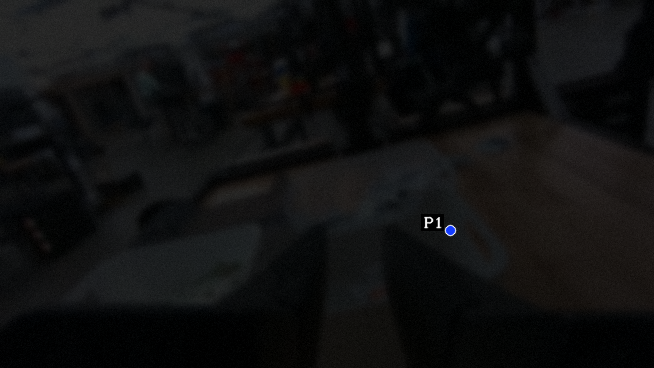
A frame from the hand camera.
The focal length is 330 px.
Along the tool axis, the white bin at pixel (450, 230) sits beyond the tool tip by 21.7 centimetres.
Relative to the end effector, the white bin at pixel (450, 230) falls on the right.
